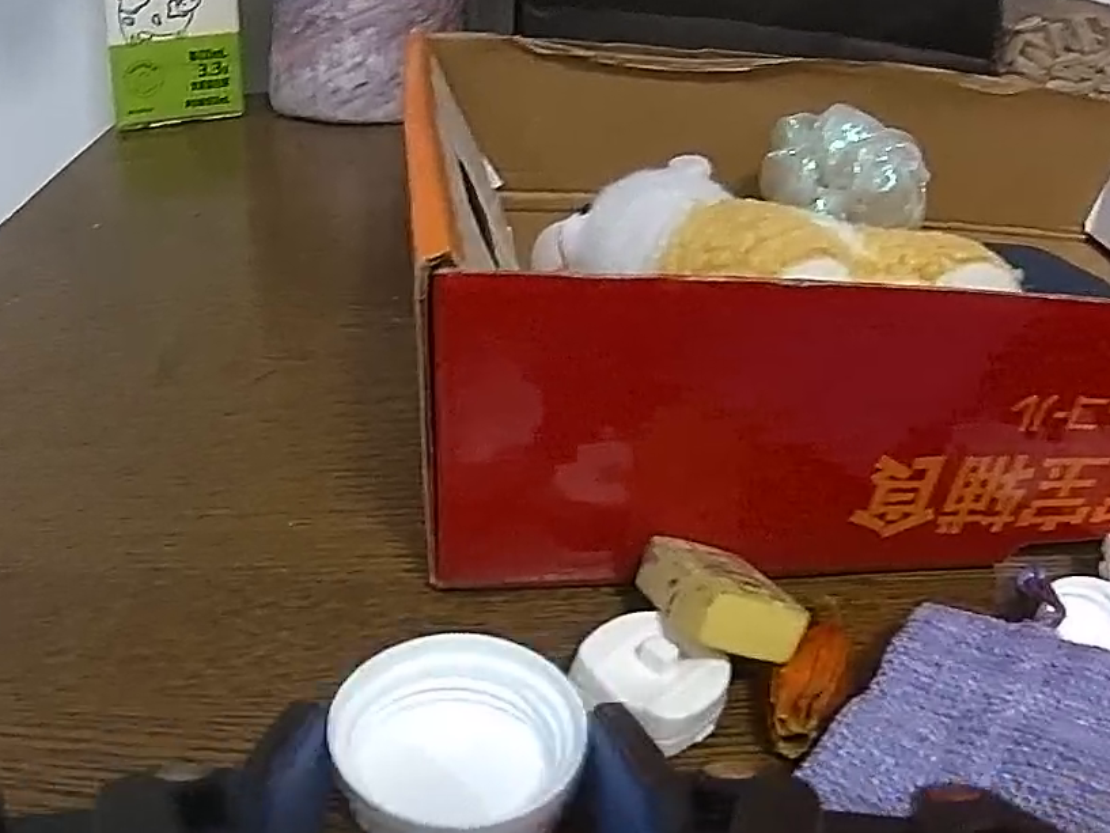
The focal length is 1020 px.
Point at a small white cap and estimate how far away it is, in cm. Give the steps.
Location: (654, 681)
Endpoints: (587, 635), (717, 721)
Size in pixels = √((717 - 587)² + (721 - 635)²) = 156 px
Actual size ≈ 2.9 cm
Distance = focal length · actual size / size in pixels = 1020 · 2.9 / 156 = 19.0 cm
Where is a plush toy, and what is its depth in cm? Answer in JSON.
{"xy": [769, 239], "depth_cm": 22.3}
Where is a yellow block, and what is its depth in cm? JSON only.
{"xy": [722, 609], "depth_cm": 17.4}
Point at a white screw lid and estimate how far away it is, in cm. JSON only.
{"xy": [457, 742], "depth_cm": 13.5}
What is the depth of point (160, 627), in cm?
20.3
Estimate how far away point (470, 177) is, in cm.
29.5
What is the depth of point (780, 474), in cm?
19.5
